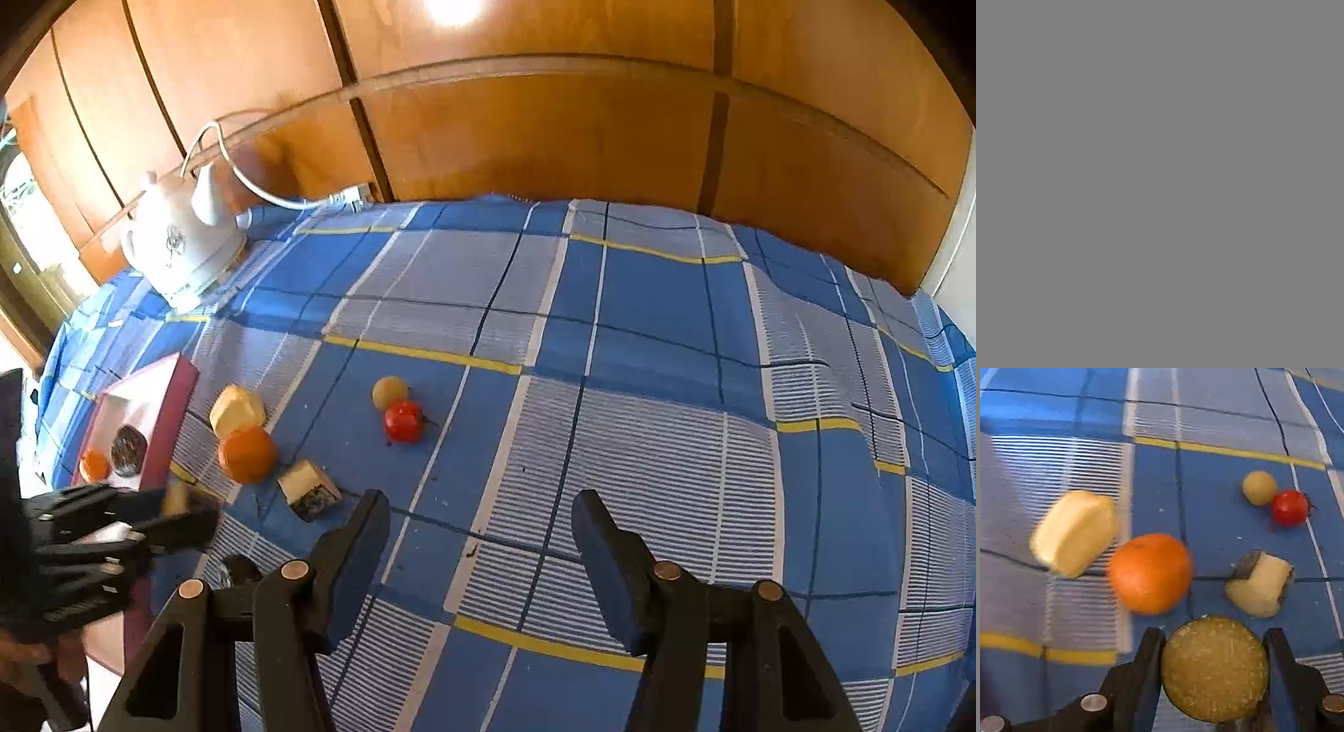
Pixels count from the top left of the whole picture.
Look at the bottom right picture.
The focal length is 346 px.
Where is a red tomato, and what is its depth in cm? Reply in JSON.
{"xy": [1289, 507], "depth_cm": 22.9}
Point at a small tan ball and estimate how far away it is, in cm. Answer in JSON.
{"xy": [1259, 488], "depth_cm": 23.4}
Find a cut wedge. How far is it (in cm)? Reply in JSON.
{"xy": [1260, 583], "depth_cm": 17.8}
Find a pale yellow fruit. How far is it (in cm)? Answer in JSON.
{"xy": [1073, 540], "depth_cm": 16.8}
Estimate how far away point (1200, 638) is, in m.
0.10
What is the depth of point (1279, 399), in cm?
32.4
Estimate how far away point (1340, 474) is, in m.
0.29
